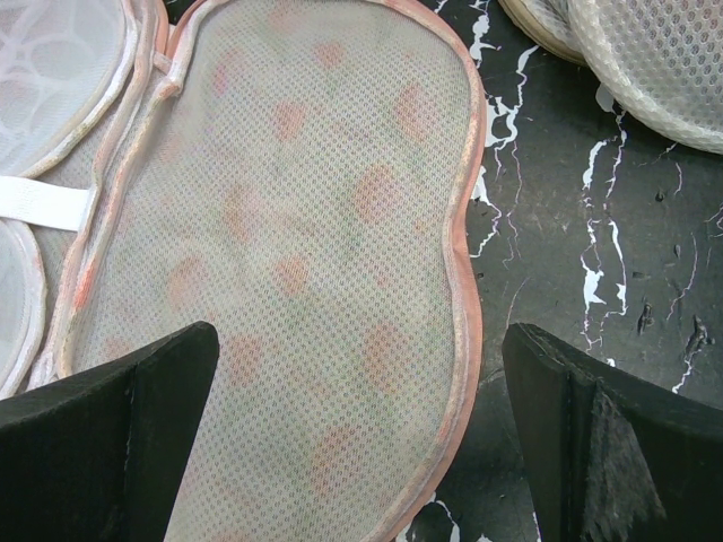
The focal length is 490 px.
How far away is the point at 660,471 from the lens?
6.7 cm

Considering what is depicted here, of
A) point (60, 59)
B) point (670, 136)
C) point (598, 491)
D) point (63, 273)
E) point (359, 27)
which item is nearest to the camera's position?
point (598, 491)

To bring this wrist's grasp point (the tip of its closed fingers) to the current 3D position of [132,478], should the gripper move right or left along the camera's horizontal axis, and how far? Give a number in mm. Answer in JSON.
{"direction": "left", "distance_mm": 45}

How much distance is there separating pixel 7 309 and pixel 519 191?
0.862 ft

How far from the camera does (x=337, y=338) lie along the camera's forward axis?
21.5 centimetres

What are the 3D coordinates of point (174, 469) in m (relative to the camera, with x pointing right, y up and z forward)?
(-0.045, -0.048, 0.119)

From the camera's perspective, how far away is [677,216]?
0.687 feet

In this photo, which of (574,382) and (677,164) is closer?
(574,382)

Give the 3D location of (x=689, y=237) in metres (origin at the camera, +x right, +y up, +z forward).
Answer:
(0.144, 0.015, 0.206)

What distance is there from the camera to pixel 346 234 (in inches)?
9.00

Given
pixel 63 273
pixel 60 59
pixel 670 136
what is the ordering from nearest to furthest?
pixel 670 136
pixel 63 273
pixel 60 59

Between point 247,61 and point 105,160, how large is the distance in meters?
0.091

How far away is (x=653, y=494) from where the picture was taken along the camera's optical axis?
0.069m

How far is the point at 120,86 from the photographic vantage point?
0.871 ft

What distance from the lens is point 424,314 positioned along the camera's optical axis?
215 mm

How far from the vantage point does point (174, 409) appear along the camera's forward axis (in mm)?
119

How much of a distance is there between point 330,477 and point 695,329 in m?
0.163

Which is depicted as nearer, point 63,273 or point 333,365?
point 333,365

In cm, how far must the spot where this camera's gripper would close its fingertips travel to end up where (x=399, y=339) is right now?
6.7

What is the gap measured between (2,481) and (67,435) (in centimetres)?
1.3

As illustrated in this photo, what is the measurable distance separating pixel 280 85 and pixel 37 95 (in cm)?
15.9

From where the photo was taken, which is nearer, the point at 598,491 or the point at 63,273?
the point at 598,491

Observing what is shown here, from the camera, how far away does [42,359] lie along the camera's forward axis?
9.32 inches

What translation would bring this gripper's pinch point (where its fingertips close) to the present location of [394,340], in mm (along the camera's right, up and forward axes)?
(15, -12, 64)

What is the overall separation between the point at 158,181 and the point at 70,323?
83mm

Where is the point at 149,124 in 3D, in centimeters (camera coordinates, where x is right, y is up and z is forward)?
(-11.3, 7.8, 26.7)

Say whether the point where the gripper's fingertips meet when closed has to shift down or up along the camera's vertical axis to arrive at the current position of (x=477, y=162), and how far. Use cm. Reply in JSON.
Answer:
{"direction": "up", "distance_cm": 7.1}
